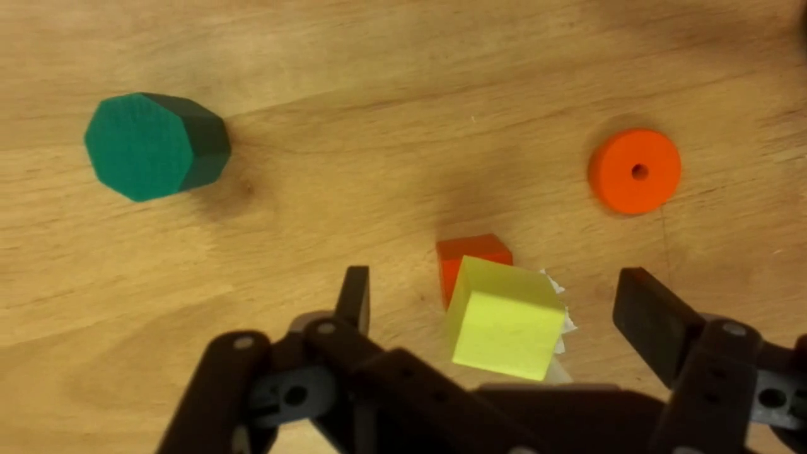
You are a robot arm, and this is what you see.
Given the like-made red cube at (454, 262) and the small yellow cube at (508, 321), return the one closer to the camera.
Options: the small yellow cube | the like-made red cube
the small yellow cube
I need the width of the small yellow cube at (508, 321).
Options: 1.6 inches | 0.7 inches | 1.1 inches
1.6 inches
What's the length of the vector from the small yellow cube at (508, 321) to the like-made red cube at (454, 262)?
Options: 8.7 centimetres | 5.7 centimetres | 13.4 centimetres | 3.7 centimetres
3.7 centimetres
